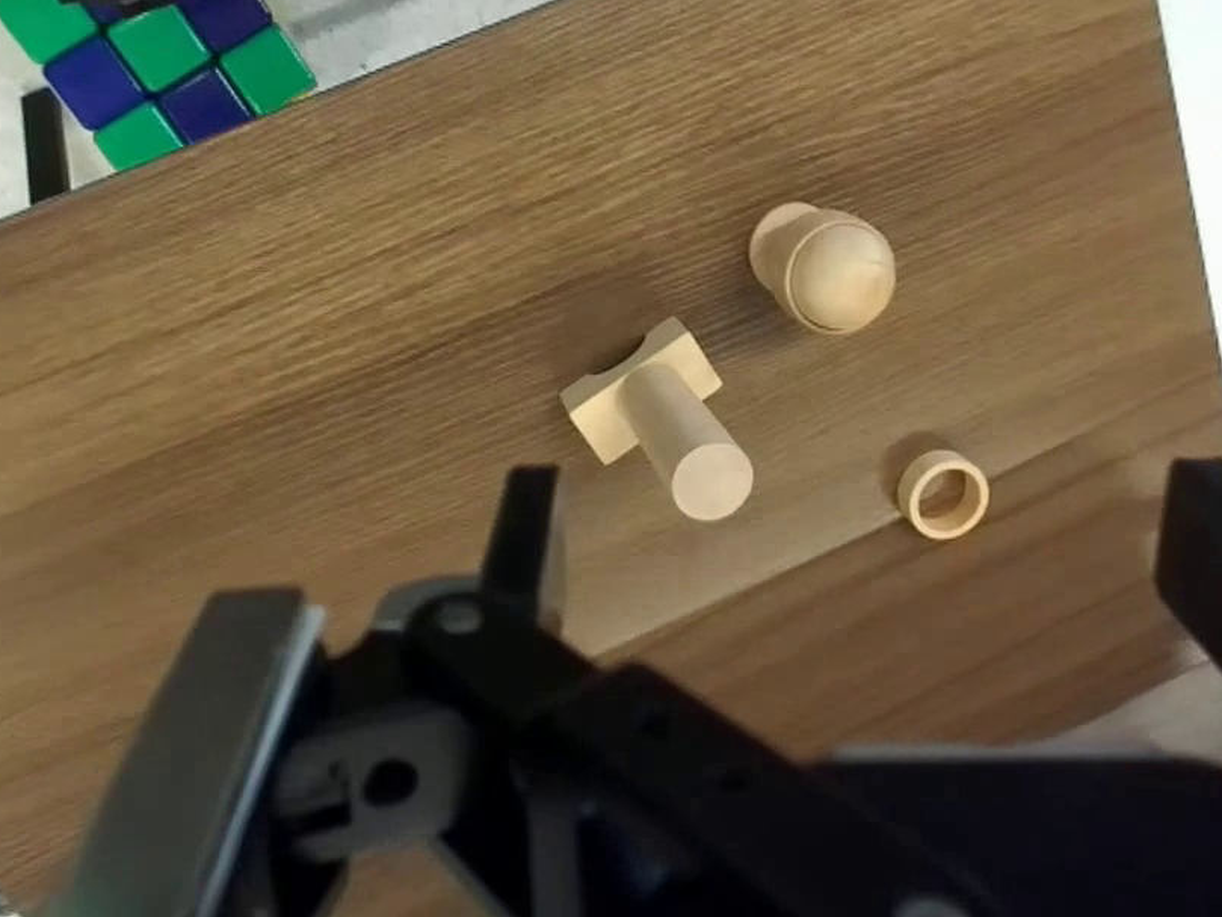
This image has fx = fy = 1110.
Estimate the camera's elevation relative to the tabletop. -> 47.0 centimeters
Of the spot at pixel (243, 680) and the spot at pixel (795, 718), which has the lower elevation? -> the spot at pixel (795, 718)
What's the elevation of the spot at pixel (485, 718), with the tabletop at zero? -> 37.9 centimeters
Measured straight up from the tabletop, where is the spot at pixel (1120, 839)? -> 40.8 centimeters
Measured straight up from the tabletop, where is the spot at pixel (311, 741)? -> 38.0 centimeters
